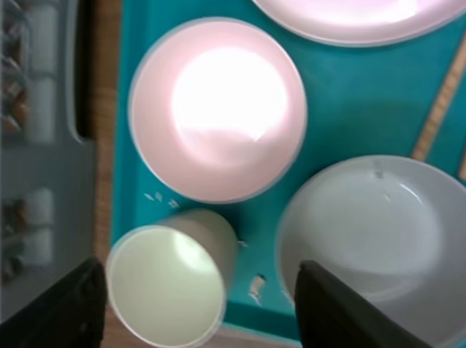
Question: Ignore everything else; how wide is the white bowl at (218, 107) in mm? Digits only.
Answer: 120

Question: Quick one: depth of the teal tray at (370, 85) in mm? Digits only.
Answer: 248

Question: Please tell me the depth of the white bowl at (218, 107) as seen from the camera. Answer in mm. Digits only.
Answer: 278

